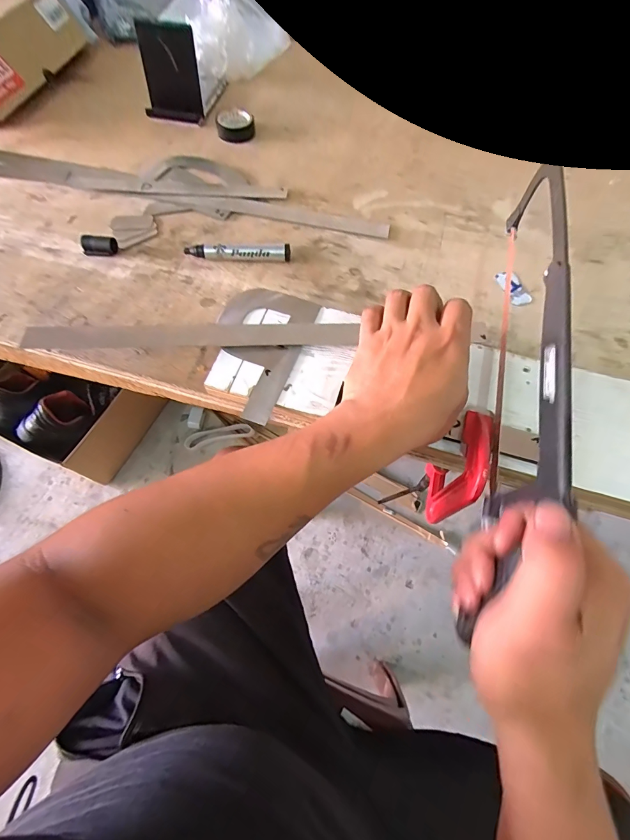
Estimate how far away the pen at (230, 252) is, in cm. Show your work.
Edges: (184, 253), (290, 253)
Physical size parallel to the image plane ≈ 11.9 cm
Size in the image = 290 - 184 = 106 px
Focal length ≈ 370 px
Distance = focal length × physical size / size in the image = 370 × 11.9 / 106 = 41.5 cm
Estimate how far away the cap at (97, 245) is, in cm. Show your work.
Edges: (80, 245), (119, 247)
Physical size parallel to the image plane ≈ 4.3 cm
Size in the image = √((119 - 80)² + (247 - 245)²) = 39 px
Distance = focal length × physical size / size in the image = 370 × 4.3 / 39 = 40.8 cm
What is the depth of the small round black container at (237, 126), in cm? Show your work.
Edges: (215, 125), (255, 125)
Physical size parallel to the image plane ≈ 5.5 cm
Size in the image = 255 - 215 = 40 px
Distance = focal length × physical size / size in the image = 370 × 5.5 / 40 = 50.9 cm
